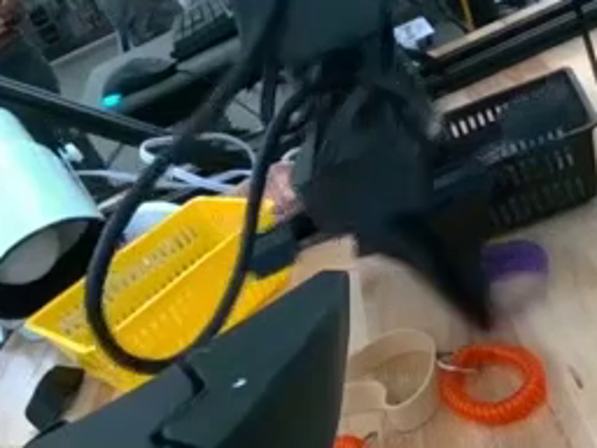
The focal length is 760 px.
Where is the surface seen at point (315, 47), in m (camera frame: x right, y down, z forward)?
(0.007, -0.069, 0.295)

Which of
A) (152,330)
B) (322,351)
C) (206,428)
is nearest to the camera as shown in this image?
(206,428)

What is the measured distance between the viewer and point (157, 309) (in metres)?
0.49

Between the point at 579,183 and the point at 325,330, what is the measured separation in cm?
38.9

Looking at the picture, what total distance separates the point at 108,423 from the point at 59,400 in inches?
19.88

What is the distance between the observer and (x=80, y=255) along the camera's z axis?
68.9 centimetres

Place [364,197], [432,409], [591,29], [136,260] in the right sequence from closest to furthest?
[364,197] → [432,409] → [136,260] → [591,29]

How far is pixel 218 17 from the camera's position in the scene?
116.8 cm

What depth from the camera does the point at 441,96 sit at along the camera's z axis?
2.445ft

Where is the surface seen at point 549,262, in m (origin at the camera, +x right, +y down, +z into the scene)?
(0.144, 0.022, 0.419)

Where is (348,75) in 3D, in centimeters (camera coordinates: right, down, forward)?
(2.1, -6.0, 30.7)

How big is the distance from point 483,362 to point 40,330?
0.31 metres

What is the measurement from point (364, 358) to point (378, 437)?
64 millimetres

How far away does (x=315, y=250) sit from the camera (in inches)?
22.72

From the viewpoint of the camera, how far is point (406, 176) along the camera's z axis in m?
0.32

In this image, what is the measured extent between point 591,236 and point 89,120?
20.31 inches

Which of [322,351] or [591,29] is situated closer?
[322,351]

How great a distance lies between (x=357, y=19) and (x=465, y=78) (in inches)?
18.80

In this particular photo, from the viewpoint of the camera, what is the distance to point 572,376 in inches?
13.19

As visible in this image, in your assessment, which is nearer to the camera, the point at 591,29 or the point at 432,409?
the point at 432,409

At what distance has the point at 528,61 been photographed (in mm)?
718

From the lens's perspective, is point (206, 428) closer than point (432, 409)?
Yes

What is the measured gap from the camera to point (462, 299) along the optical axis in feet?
1.25
